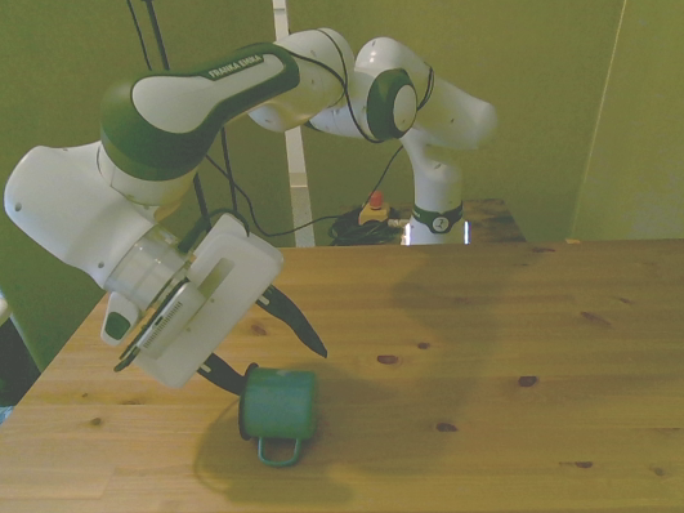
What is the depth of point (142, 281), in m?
0.483
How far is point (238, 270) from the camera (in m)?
0.505
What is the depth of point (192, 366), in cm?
54.9
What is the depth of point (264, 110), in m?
0.625
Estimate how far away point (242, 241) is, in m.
0.495
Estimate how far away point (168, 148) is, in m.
0.452
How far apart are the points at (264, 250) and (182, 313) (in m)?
0.113
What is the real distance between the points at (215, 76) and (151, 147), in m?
0.115
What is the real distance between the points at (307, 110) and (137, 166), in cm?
29.6
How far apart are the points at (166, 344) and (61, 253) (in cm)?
13.6
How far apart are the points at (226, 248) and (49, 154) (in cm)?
18.5
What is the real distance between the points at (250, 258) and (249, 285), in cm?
2.9
